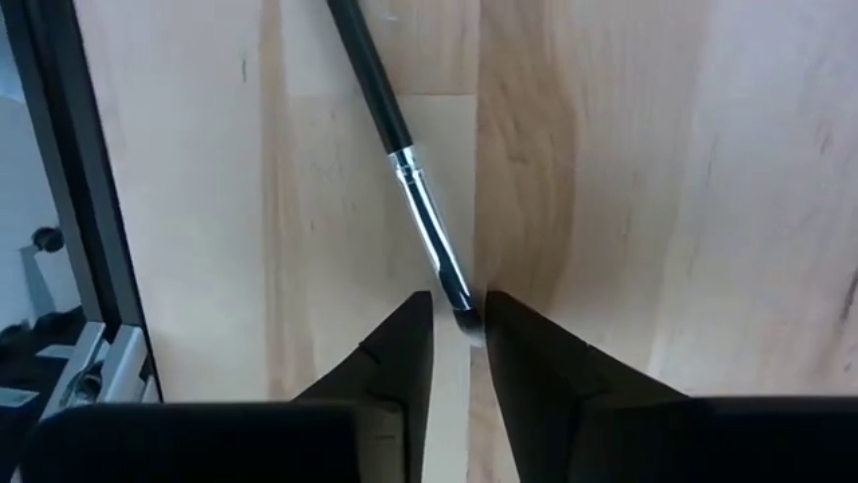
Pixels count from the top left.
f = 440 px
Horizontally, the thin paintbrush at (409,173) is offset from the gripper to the left.
